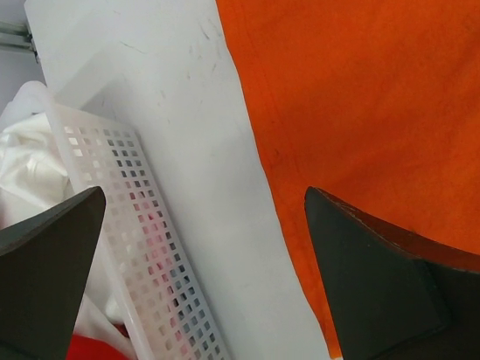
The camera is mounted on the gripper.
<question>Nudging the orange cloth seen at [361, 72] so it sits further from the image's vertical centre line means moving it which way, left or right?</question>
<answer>right</answer>
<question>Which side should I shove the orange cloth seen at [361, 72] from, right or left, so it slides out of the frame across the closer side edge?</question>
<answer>left</answer>
